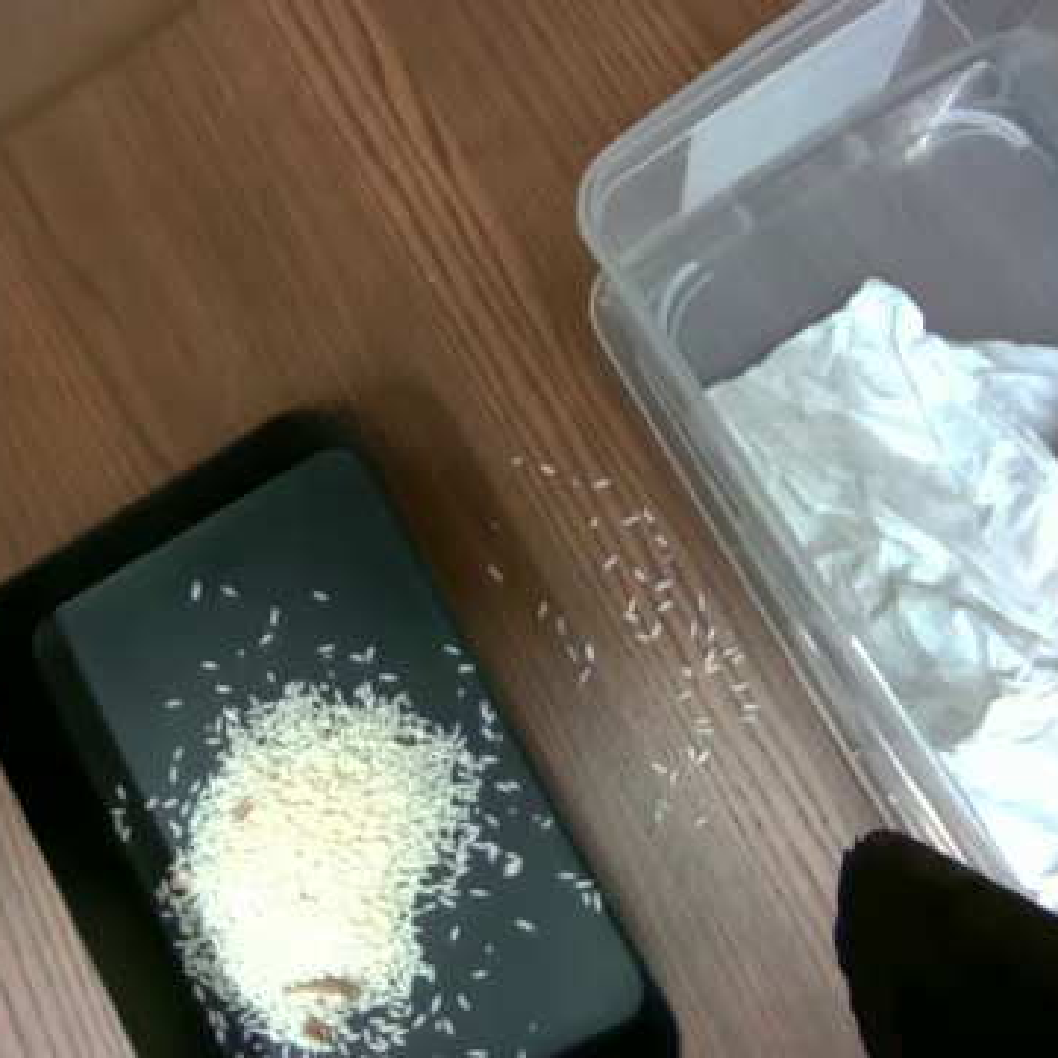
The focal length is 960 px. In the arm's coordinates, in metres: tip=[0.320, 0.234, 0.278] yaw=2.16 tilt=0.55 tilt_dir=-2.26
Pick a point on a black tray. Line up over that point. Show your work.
Black tray: pixel (86, 636)
Going straight down, the gripper lands at: (511, 669)
Gap right in the image ≈ -0.181 m
Gap up in the image ≈ 0.010 m
Image right, in the arm's axes = (cos(yaw), sin(yaw)) = (cos(2.16), sin(2.16)) = (-0.556, 0.831)
Image up, in the arm's axes = (-sin(yaw), cos(yaw)) = (-0.831, -0.556)
Move = gap right × image right + gap up × image up = -0.181 × (-0.556, 0.831) + 0.010 × (-0.831, -0.556) = (0.092, -0.156) m
Goal = tip + move = (0.320, 0.234) + (0.092, -0.156) = (0.412, 0.078) m
Distance to move = √(0.092² + (-0.156)²) = 0.181 m
Lined up already (within 0.02 m)? 0.181 ≥ 0.02, so no
